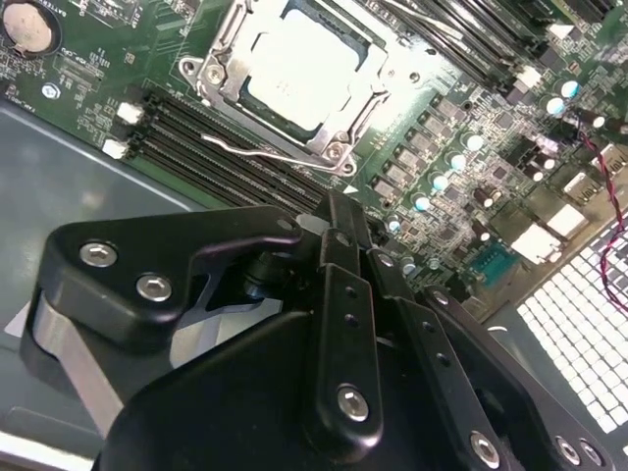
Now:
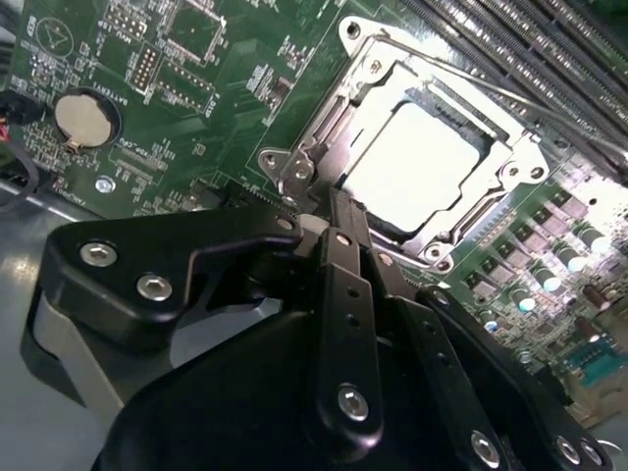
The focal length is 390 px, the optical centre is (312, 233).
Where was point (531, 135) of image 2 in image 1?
[400, 40]
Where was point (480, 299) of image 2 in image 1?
[385, 204]
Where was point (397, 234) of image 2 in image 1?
[300, 134]
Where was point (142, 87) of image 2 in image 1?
[77, 1]
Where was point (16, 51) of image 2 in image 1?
out of view
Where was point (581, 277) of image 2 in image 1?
[470, 180]
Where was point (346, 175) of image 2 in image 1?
[251, 76]
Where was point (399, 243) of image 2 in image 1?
[304, 143]
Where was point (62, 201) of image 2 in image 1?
[14, 106]
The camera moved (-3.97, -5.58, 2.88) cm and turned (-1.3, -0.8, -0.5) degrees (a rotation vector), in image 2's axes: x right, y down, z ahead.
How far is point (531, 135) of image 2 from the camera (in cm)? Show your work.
Match in image 1: (400, 40)
Lens distortion: small
Corrected for the turn = (400, 40) rotated by (1.3, 0.8, 0.5) degrees = (409, 29)
Disparity in x = 409 − 531 = -122 px
Pixels from centre = 409 − 312 = 97 px
Depth = (focal length × move right − pixels from centre × move ahead) ÷ disparity = (390 × (-3.97) − 97 × 2.88) ÷ (-122) = (-1548.3 − 279.36) ÷ (-122) = -1827.66 ÷ (-122) = 15.0 cm
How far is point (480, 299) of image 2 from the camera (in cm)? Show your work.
Match in image 1: (385, 204)
Lens distortion: small
Corrected for the turn = (385, 204) rotated by (1.3, 0.8, 0.5) degrees = (391, 196)
Disparity in y = 196 − 299 = -103 px
Pixels from centre = 196 − 233 = -37 px
Depth = (focal length × move down − pixels from centre × move ahead) ÷ disparity = (390 × (-5.58) − (-37) × 2.88) ÷ (-103) = (-2176.2 − (-106.56)) ÷ (-103) = -2069.64 ÷ (-103) = 20.1 cm
